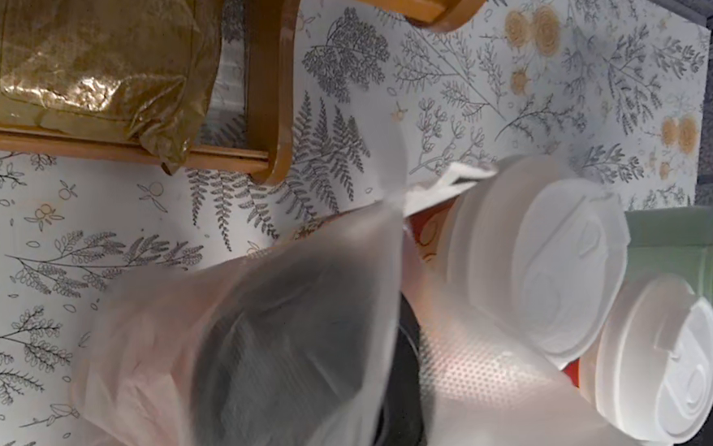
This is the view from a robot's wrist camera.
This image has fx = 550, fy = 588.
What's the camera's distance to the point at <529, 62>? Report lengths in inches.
21.2 inches
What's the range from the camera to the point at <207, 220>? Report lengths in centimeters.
33.0 centimeters
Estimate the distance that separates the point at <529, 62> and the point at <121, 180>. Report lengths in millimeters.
377 millimeters
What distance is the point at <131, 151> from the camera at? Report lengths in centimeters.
27.3 centimeters
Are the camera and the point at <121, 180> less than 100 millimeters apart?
No
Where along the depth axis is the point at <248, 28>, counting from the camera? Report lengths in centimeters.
34.5 centimeters
